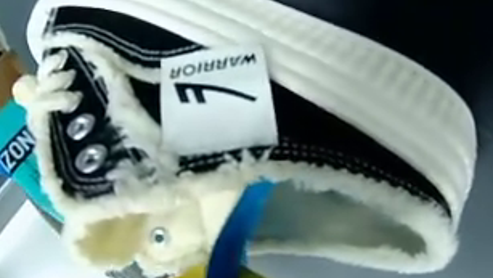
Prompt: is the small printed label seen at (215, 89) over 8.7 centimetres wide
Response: No

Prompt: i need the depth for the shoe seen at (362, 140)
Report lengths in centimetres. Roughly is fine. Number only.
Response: 10

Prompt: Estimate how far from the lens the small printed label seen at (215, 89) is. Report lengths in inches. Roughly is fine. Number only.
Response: 4

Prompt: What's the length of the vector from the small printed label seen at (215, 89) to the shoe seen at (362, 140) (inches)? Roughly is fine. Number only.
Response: 2

